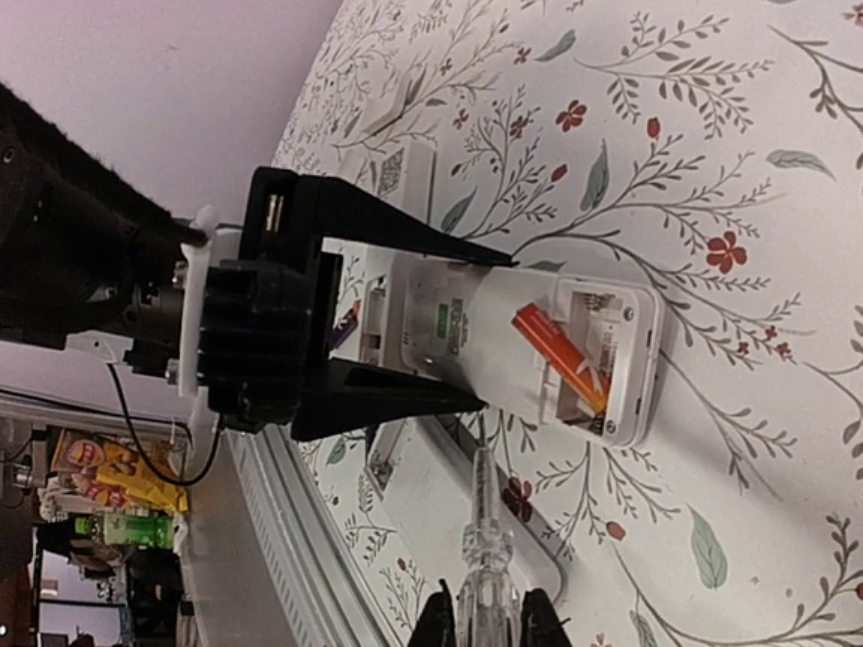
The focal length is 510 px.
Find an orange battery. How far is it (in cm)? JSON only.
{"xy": [531, 321], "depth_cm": 17.2}
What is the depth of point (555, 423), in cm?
17.7
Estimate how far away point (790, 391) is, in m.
0.13
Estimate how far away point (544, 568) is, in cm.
17.1
